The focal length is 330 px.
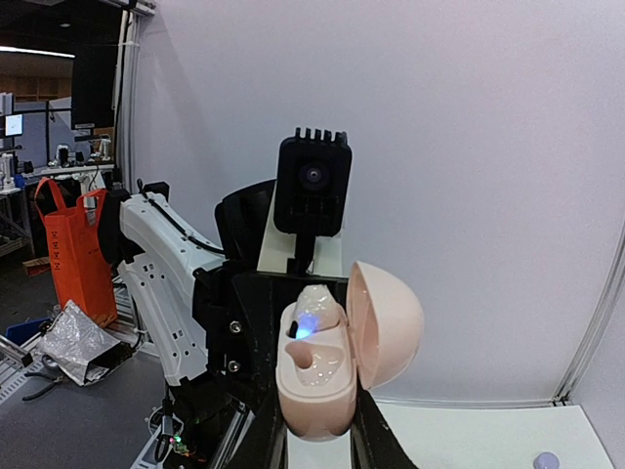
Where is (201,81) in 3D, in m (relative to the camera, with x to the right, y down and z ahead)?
(-0.200, -0.270, 0.529)

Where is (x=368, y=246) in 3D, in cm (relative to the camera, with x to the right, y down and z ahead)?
(9.5, 2.3, 57.2)

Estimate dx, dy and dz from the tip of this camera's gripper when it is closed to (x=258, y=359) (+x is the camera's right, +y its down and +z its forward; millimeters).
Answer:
(-26, 3, 48)

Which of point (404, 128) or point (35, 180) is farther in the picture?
point (35, 180)

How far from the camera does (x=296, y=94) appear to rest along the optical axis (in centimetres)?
51.3

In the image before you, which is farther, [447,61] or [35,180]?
[35,180]

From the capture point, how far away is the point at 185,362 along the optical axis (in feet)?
1.37

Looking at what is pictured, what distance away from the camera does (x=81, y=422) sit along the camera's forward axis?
0.43 m

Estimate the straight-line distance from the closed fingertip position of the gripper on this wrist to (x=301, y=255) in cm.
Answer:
10.3

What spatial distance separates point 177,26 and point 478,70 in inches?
21.14

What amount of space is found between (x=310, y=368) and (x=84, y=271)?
2.526 ft

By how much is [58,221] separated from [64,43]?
16.316 feet

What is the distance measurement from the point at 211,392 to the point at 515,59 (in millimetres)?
706

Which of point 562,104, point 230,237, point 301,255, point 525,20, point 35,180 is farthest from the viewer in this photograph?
point 35,180

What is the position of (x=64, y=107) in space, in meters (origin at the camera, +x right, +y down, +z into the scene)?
(-3.257, -1.642, 3.298)

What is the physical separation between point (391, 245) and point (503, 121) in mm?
290

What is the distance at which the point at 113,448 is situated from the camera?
15.93 inches

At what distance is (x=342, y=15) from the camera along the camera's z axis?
0.46 meters

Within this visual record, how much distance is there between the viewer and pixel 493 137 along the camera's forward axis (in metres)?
0.48

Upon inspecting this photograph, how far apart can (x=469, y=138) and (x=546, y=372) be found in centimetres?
56.3

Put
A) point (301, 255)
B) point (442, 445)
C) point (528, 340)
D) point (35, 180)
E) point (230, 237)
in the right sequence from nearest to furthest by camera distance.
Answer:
point (301, 255) → point (230, 237) → point (442, 445) → point (528, 340) → point (35, 180)

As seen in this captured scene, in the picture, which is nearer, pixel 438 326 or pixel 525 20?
pixel 525 20

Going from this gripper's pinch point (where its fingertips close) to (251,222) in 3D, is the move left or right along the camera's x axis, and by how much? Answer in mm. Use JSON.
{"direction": "left", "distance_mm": 49}

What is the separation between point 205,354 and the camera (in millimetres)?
442

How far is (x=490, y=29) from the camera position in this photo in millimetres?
424

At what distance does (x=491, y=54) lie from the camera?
43.7 cm

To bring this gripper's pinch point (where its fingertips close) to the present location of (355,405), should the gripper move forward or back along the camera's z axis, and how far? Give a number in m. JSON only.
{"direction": "back", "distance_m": 0.017}
